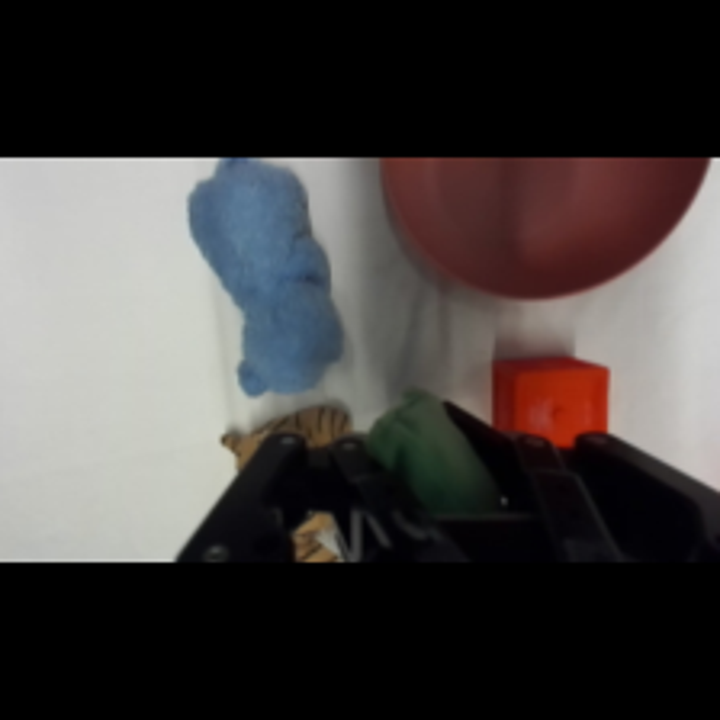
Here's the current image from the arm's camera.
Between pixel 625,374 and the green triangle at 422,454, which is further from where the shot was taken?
pixel 625,374
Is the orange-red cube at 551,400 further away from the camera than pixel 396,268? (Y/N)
N
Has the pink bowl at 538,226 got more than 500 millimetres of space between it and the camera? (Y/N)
N
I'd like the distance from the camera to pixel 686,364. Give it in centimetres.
~27.8 centimetres
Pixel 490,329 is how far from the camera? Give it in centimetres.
~28.5 centimetres
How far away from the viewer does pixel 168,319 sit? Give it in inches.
~11.9 inches
